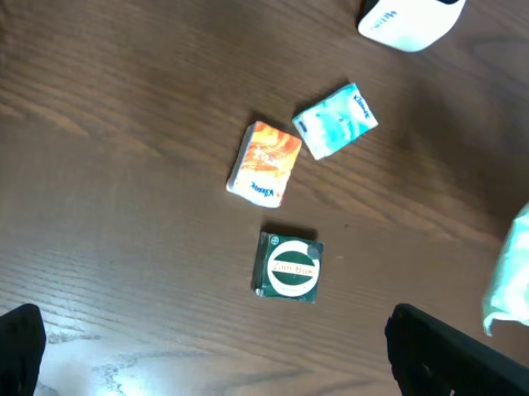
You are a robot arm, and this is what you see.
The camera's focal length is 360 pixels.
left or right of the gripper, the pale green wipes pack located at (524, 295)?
Should be right.
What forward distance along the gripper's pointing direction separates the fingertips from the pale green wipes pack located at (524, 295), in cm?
Around 12.1 cm forward.
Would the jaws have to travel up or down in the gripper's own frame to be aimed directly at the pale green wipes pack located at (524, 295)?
Go down.
